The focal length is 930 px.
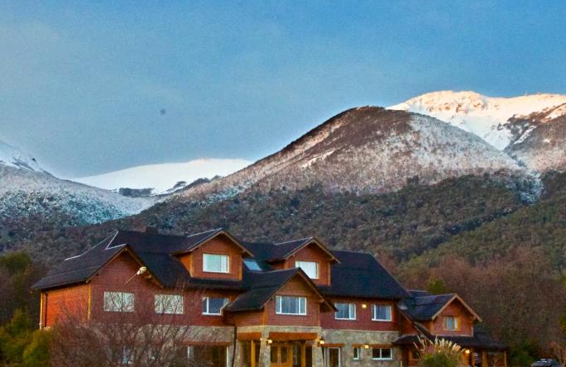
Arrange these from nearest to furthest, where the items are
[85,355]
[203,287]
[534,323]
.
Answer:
[85,355] < [203,287] < [534,323]

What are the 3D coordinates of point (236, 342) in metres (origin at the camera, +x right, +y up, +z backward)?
(-2.10, -7.14, -41.55)

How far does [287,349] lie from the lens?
41343mm

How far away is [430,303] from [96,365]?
2660cm

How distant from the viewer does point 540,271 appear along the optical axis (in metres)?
70.8

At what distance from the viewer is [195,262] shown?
41.6 metres

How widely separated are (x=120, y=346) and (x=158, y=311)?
508 inches

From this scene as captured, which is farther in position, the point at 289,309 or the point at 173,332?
the point at 289,309

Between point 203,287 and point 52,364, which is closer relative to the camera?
point 52,364

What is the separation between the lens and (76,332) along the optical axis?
25.9 m

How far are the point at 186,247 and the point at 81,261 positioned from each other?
4.72 m

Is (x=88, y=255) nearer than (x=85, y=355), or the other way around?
(x=85, y=355)

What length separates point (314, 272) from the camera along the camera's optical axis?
149ft

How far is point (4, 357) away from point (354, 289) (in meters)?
17.0

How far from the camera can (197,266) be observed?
41592mm

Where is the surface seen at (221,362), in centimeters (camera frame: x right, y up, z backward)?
(-274, -797, -4121)

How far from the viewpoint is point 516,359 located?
165 feet

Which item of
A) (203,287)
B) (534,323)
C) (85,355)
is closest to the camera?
(85,355)

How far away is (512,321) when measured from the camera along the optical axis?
5635 cm

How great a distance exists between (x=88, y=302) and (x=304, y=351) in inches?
401

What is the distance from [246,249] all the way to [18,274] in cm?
1897

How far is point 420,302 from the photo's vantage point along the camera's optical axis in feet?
162

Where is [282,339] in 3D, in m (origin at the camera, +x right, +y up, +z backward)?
(-0.02, -6.85, -40.72)
